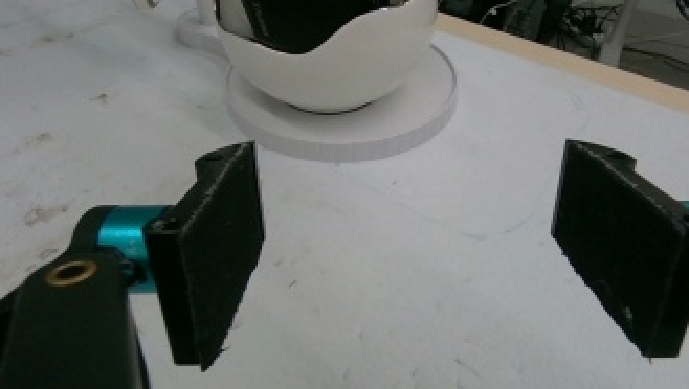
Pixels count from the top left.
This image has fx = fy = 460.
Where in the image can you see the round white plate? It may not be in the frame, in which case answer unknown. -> (348, 120)
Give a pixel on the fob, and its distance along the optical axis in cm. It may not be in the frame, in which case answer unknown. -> unknown
